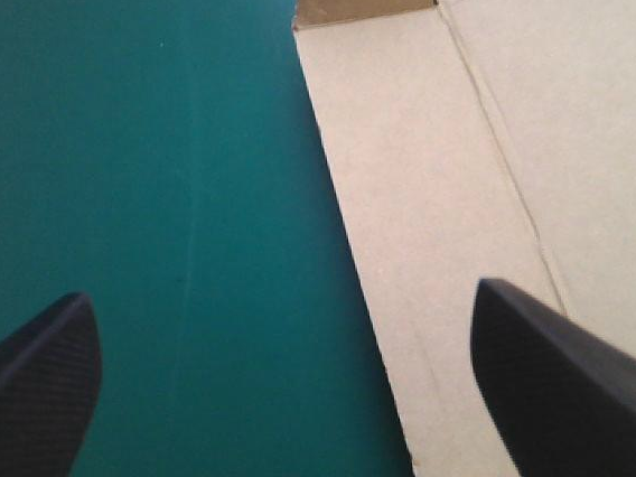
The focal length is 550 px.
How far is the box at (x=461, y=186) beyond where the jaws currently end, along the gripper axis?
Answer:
20.0 centimetres.
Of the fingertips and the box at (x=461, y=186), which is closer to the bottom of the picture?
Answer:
The fingertips.
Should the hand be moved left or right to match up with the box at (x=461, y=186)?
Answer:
Right.
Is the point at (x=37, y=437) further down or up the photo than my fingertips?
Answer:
Down.
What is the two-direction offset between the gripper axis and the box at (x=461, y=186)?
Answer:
10.8 centimetres to the right and 4.6 centimetres down.
